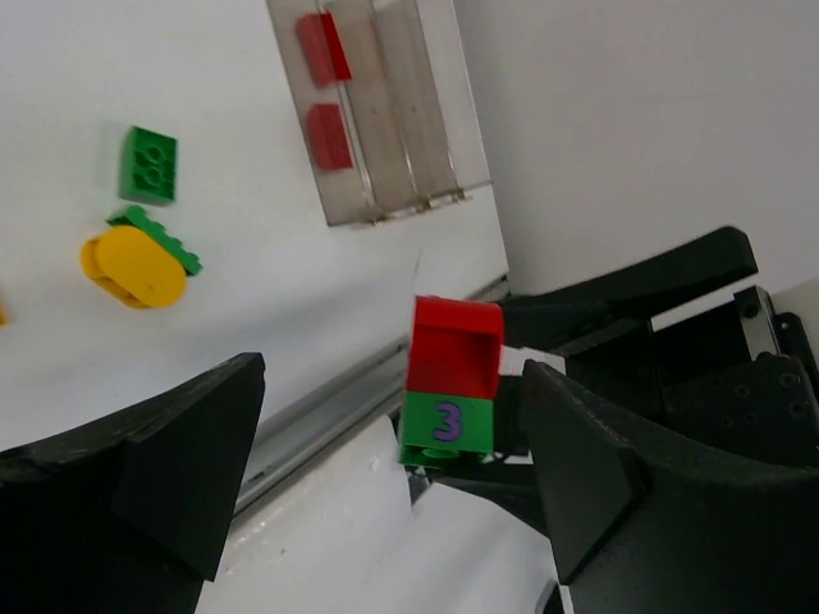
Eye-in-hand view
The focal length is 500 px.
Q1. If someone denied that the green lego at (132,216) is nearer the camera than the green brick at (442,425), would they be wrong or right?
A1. right

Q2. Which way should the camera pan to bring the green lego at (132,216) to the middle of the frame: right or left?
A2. left

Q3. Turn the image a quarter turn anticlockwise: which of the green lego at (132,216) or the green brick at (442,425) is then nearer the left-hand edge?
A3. the green lego

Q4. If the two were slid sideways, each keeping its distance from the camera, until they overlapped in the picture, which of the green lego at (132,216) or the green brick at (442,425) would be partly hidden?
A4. the green lego

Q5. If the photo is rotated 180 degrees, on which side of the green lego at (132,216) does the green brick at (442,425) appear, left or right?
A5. left

